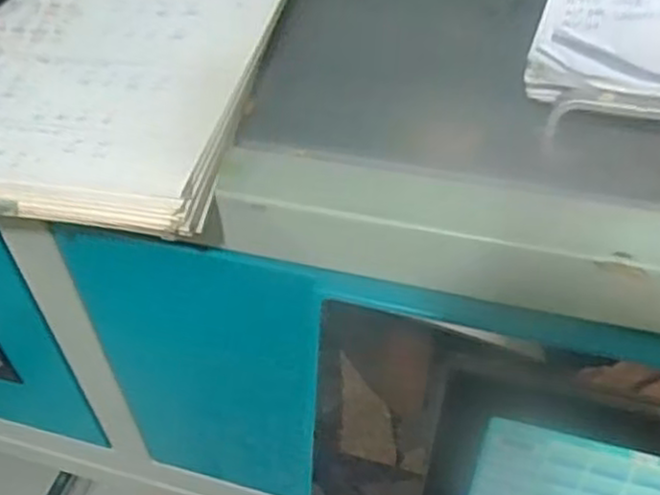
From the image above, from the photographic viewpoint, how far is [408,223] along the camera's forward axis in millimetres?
353

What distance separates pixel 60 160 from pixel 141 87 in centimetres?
7.1

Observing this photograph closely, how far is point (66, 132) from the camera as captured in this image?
1.228ft

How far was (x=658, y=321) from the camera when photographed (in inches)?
13.31

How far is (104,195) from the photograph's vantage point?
340 millimetres

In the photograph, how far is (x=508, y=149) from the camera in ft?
1.289

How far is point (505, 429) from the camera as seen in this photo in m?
0.370

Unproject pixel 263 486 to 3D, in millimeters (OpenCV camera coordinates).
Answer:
(-54, 192, 550)

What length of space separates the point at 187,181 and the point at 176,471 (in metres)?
0.371

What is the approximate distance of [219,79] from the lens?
1.336ft

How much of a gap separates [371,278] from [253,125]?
108mm

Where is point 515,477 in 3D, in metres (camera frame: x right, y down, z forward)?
(0.100, 0.125, 0.382)

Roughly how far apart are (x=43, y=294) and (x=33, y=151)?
0.486 feet

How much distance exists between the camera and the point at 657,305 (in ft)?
1.094

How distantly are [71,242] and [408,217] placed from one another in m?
0.199

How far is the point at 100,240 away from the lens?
1.343 feet

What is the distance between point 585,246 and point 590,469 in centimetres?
11.9

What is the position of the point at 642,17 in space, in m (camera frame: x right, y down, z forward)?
(0.152, -0.109, 0.394)
